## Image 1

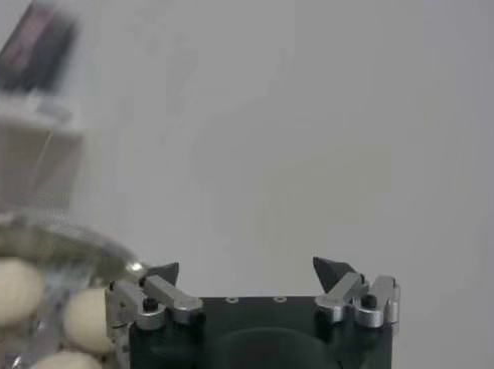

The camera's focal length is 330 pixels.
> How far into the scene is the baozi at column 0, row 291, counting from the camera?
Judging by eye, the baozi at column 0, row 291 is 312 mm from the camera.
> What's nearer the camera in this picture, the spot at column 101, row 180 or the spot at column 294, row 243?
Weighing the spot at column 101, row 180 against the spot at column 294, row 243 for camera distance, the nearer is the spot at column 294, row 243.
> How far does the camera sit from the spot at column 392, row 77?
The spot at column 392, row 77 appears at a camera distance of 473 mm.
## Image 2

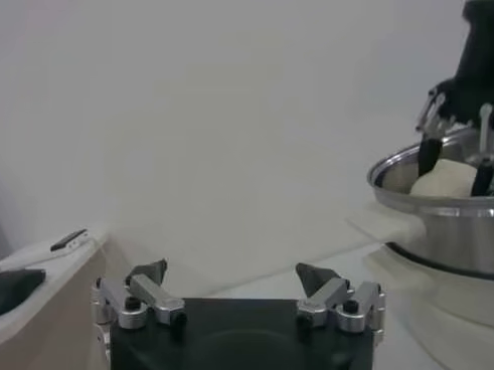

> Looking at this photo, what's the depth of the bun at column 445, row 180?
The range from the camera to the bun at column 445, row 180 is 438 mm.
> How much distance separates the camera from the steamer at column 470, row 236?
The distance from the camera to the steamer at column 470, row 236 is 296 mm.
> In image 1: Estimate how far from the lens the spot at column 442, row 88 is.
The spot at column 442, row 88 appears at a camera distance of 437 mm.
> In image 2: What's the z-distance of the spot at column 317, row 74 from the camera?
The z-distance from the camera to the spot at column 317, row 74 is 647 mm.
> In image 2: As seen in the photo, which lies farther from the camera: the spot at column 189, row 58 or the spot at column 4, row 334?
Seen from the camera, of the spot at column 189, row 58 and the spot at column 4, row 334 the further one is the spot at column 189, row 58.
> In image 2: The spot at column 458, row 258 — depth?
Along the camera's viewing axis, the spot at column 458, row 258 is 312 mm out.
